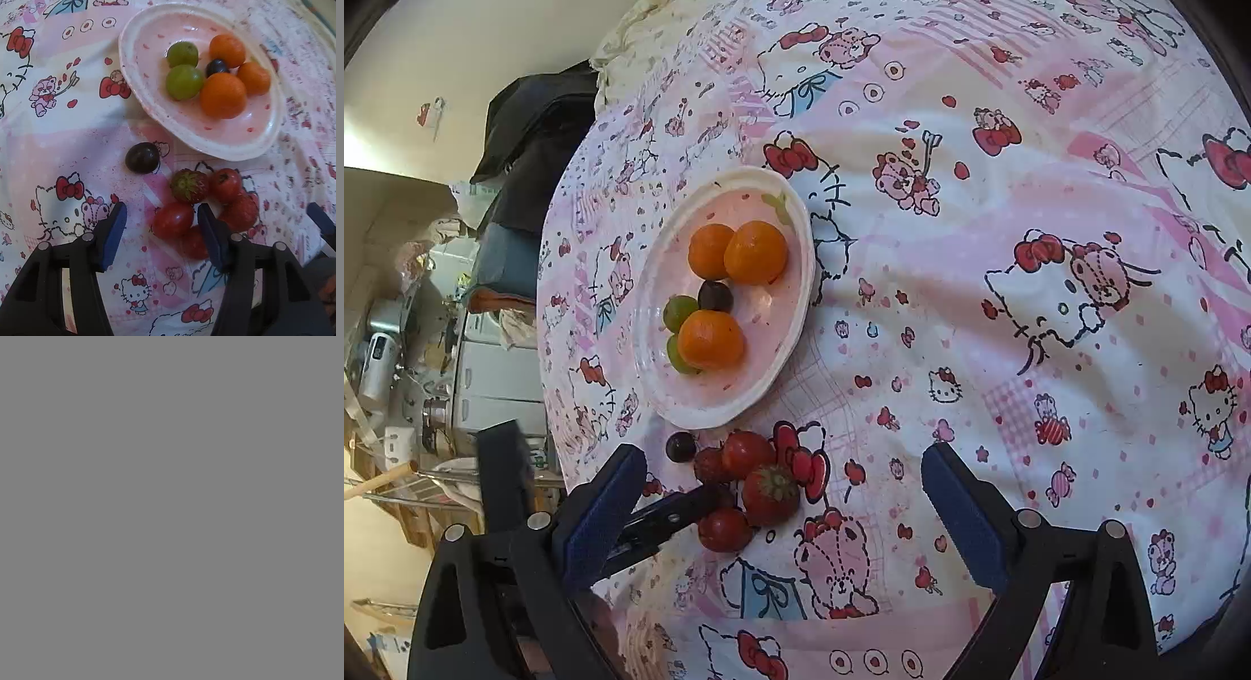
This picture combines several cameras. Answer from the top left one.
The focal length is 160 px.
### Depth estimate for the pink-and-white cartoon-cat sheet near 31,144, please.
About 82 mm

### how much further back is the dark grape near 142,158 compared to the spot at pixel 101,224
About 27 mm

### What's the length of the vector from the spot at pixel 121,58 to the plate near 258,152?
About 145 mm

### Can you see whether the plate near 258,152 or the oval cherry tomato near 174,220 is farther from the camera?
The plate

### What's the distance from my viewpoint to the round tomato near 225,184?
About 125 mm

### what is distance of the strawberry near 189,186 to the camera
About 117 mm

